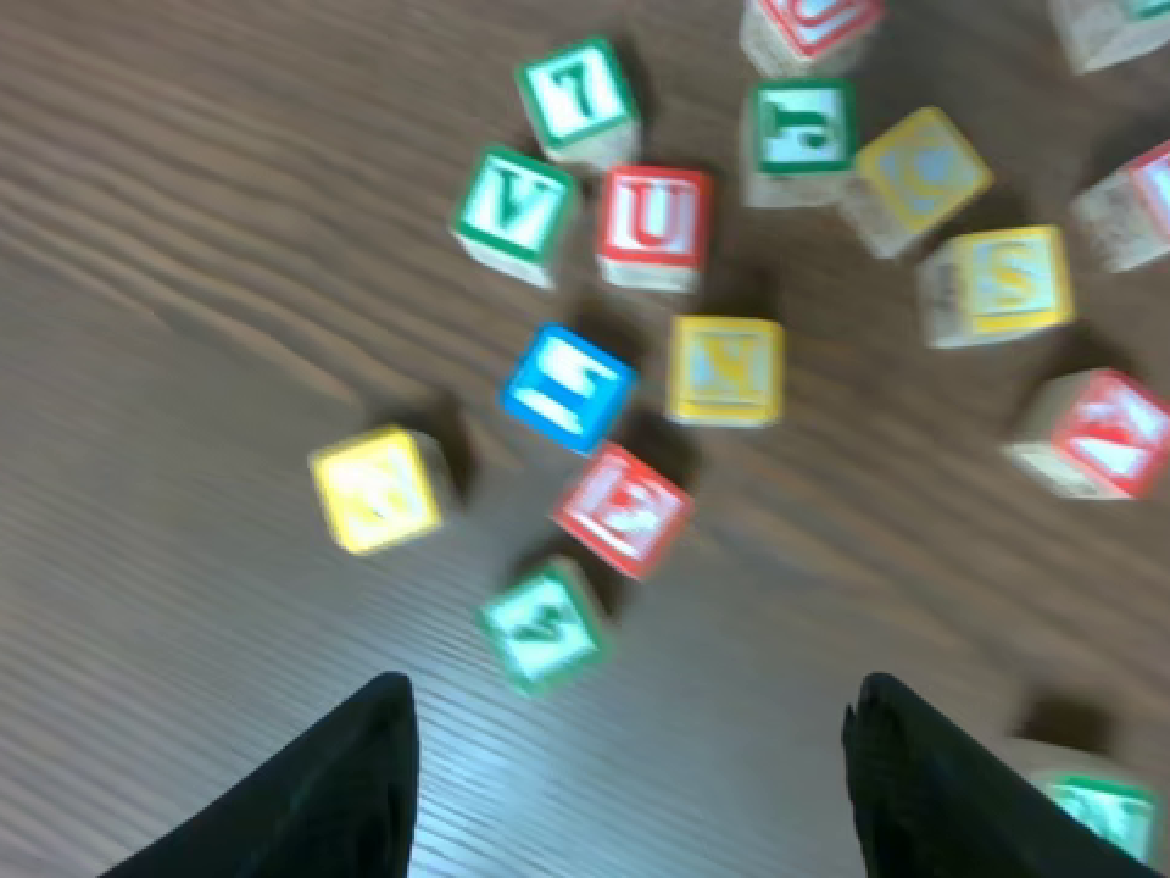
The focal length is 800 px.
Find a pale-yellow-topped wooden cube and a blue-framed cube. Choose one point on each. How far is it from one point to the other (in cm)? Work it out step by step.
Pale-yellow-topped wooden cube: at (922, 174), depth ~ 23.7 cm
Blue-framed cube: at (569, 386), depth ~ 23.7 cm
Offset across the image ~ 12.4 cm
Depth offset = 23.7 - 23.7 = 0.0 cm
Total distance = sqrt(offset across the image**2 + depth offset**2) = sqrt(12.4**2 + 0.0**2) = 12.4 cm
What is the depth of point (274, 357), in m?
0.271
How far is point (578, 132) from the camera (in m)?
0.241
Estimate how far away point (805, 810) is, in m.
0.257
